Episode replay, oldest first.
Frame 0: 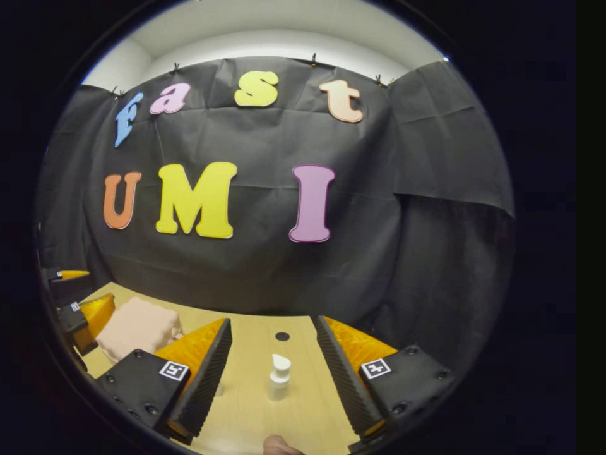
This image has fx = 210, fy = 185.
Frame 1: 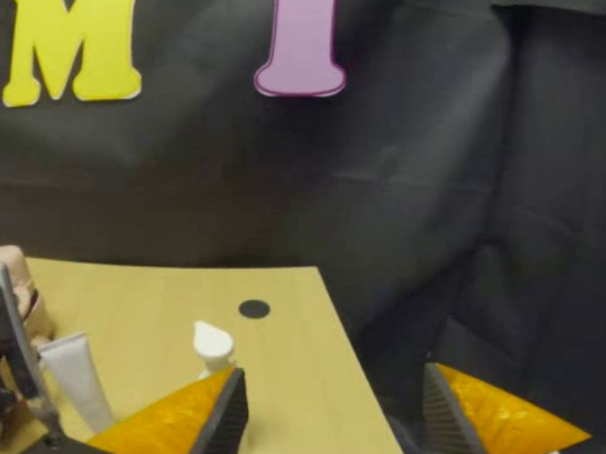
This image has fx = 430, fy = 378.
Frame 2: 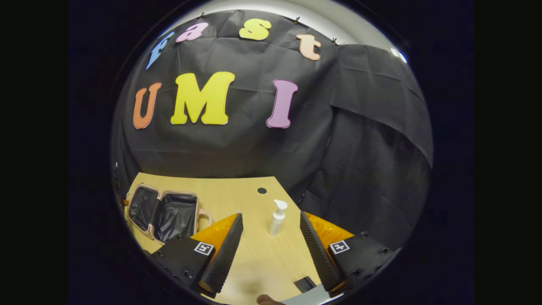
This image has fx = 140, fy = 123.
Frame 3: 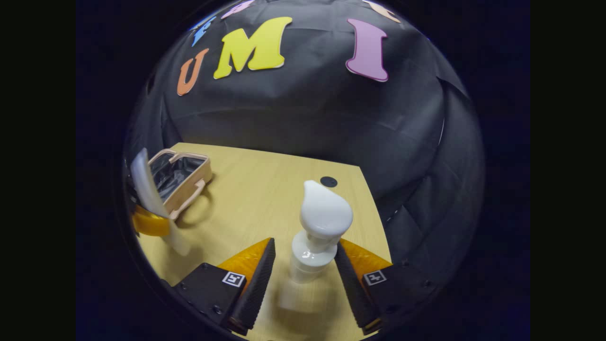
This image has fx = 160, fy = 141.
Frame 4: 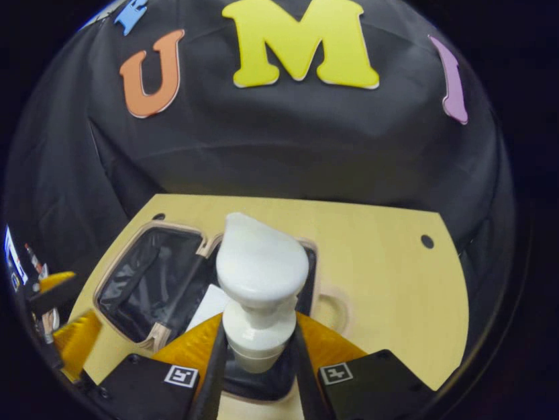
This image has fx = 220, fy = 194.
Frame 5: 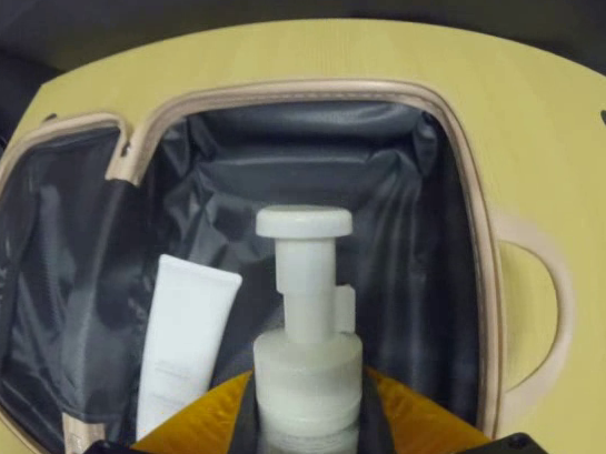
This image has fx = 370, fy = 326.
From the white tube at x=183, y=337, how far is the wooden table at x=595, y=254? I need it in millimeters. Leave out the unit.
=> 337
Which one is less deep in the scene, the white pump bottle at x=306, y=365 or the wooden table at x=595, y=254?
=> white pump bottle
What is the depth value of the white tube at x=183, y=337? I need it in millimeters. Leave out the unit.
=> 196
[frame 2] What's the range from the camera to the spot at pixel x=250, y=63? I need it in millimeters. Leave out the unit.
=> 549
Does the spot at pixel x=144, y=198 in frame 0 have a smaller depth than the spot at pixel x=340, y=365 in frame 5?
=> No
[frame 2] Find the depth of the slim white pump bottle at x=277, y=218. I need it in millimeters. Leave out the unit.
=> 413
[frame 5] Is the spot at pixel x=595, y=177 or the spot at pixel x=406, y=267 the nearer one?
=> spot at pixel x=406, y=267
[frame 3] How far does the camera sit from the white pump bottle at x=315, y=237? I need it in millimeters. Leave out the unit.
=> 87
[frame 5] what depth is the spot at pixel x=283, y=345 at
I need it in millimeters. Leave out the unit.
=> 112
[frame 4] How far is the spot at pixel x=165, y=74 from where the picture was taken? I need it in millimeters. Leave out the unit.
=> 380
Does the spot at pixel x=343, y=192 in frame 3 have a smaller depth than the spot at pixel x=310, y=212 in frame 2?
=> Yes
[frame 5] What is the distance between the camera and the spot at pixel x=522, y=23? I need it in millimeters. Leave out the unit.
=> 336
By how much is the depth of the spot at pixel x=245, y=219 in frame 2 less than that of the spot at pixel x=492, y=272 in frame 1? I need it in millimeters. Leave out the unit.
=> 305
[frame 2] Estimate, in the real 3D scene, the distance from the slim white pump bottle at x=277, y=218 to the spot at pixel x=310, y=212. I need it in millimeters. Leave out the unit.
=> 783
